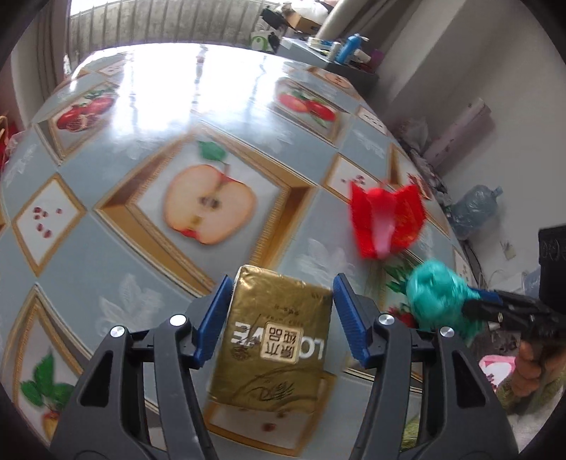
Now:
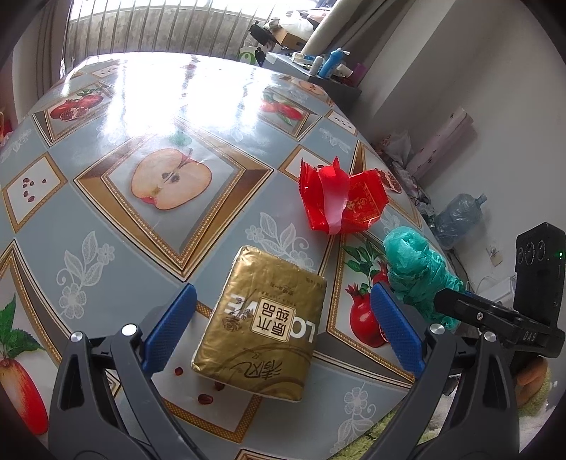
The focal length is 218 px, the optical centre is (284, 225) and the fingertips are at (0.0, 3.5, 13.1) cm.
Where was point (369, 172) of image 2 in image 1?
[409, 187]
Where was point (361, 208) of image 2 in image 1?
[402, 226]
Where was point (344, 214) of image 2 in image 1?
[389, 237]
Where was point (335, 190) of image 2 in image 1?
[381, 211]
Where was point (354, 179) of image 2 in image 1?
[397, 197]
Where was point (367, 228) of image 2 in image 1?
[406, 246]
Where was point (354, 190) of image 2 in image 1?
[396, 207]
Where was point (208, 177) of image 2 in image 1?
[251, 200]
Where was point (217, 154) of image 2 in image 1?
[256, 169]
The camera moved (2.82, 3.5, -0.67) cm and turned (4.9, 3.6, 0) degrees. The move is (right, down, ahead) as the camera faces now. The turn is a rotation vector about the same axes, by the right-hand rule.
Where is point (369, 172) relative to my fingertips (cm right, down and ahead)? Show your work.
Match in image 1: (409, 187)
Lens distortion: large, but it has little effect on this depth
Corrected for the turn = (409, 187) rotated by (-4.9, -3.6, 0) degrees = (390, 207)
Parallax in y = 207 - 172 = 35 px
Pixels from centre = 207 - 225 = -18 px
Depth = (focal length × move down - pixels from centre × move ahead) / parallax = (218 × 3.5 - (-18) × (-0.67)) / 35 = (763 - 12.06) / 35 = 750.94 / 35 = 21.5 cm
Right of the camera ≈ 9.1 cm
Down from the camera ≈ -5.7 cm
From the fingertips = (right, down, depth) - fingertips = (9.1, -5.7, 21.5) - (0.0, 3.5, 13.1) = (9.1, -9.2, 8.4) cm
Would the fingertips close on that exact spot? no
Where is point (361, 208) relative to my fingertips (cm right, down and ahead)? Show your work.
Match in image 1: (402, 226)
Lens distortion: large, but it has little effect on this depth
Corrected for the turn = (402, 226) rotated by (-4.9, -3.6, 0) degrees = (385, 244)
Parallax in y = 244 - 208 = 36 px
Pixels from centre = 244 - 225 = 19 px
Depth = (focal length × move down - pixels from centre × move ahead) / parallax = (218 × 3.5 - 19 × (-0.67)) / 36 = (763 - (-12.73)) / 36 = 775.73 / 36 = 21.5 cm
Right of the camera ≈ 8.1 cm
Down from the camera ≈ -1.8 cm
From the fingertips = (right, down, depth) - fingertips = (8.1, -1.8, 21.5) - (0.0, 3.5, 13.1) = (8.1, -5.3, 8.4) cm
Would the fingertips close on that exact spot? no
